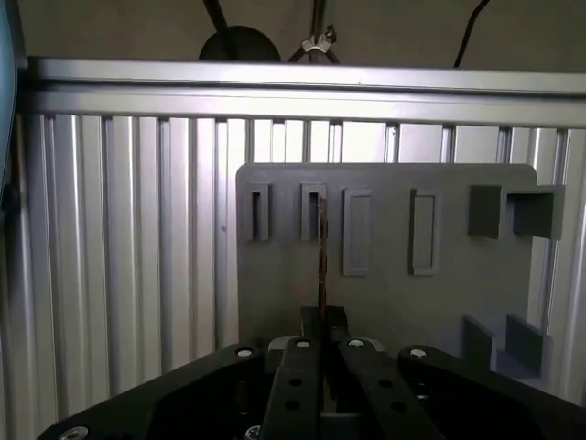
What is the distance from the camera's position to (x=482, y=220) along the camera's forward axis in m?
0.23

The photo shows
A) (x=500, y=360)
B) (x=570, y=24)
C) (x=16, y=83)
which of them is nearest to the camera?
(x=16, y=83)

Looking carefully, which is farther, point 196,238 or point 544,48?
point 544,48

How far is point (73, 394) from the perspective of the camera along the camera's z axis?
27.1cm

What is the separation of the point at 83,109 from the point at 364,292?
0.23 metres

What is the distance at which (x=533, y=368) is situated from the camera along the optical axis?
0.23 meters

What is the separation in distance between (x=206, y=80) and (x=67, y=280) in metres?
0.17

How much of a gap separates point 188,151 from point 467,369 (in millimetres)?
215

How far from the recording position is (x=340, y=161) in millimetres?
252

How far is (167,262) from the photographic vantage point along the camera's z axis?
26.1 centimetres

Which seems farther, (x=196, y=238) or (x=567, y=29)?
(x=567, y=29)

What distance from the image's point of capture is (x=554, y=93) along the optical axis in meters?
0.25

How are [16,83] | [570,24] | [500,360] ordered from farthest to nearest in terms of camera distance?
[570,24], [500,360], [16,83]

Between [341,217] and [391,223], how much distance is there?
3.5 cm

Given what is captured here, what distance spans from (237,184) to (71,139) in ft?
0.40

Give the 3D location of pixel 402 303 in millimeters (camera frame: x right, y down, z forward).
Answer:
(77, 56, 255)

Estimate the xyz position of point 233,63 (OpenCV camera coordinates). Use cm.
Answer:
(-4.1, -10.9, 24.5)

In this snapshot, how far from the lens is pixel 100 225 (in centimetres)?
25.7

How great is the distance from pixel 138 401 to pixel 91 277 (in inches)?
8.19

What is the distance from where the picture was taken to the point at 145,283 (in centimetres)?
26.2

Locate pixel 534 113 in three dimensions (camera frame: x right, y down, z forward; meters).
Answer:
(0.168, -0.077, 0.249)

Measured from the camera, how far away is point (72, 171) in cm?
25.4
